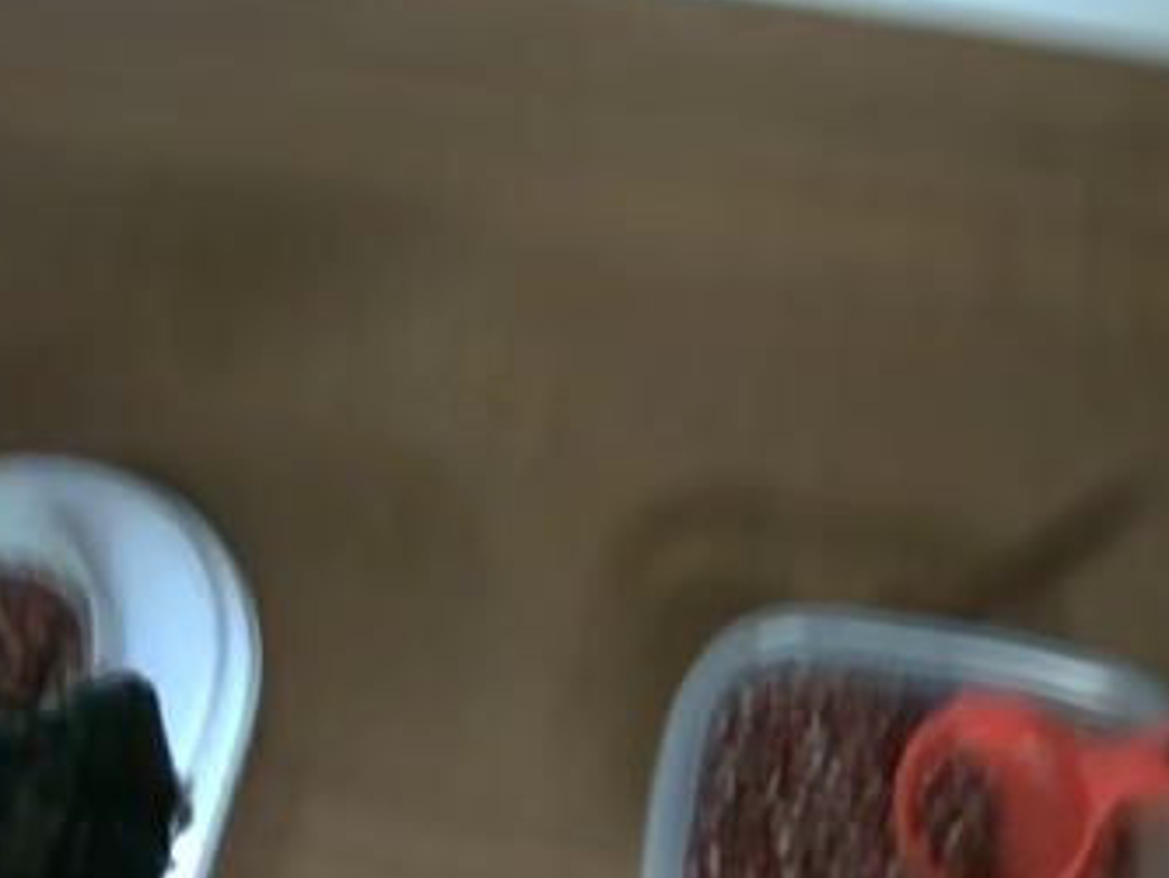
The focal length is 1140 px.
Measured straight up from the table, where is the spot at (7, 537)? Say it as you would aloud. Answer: forty-two millimetres
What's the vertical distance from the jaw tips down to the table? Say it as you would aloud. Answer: three hundred twenty-four millimetres
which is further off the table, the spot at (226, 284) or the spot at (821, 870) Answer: the spot at (821, 870)
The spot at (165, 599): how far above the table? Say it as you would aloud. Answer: thirty-eight millimetres
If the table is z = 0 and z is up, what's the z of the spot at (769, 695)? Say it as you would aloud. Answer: sixty-seven millimetres
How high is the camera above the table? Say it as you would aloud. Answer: four hundred twenty-three millimetres
